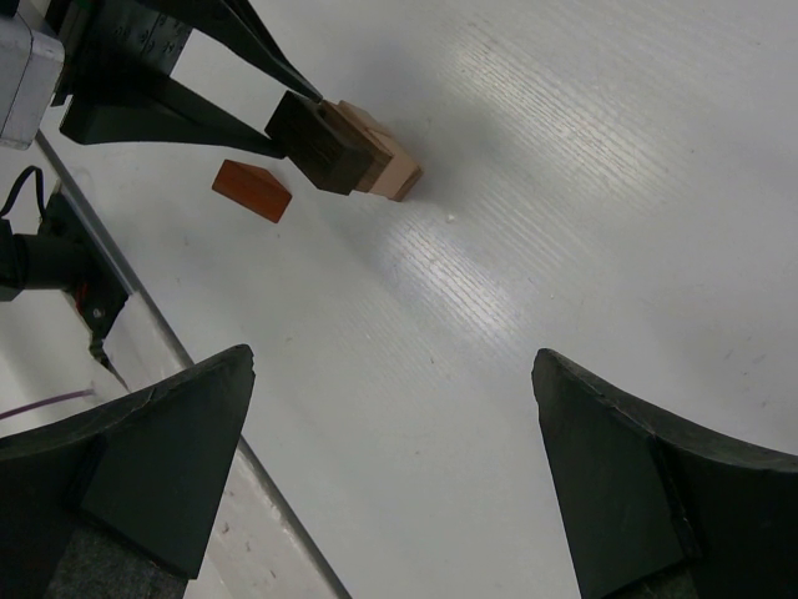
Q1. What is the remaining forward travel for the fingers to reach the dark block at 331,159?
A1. Approx. 0.153m.

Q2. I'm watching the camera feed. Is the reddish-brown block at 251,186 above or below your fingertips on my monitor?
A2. In the picture, the reddish-brown block at 251,186 is above the fingertips.

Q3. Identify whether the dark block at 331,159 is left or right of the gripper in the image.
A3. Hmm, left.

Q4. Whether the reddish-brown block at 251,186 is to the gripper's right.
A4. No

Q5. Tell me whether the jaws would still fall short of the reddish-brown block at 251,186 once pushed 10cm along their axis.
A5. Yes

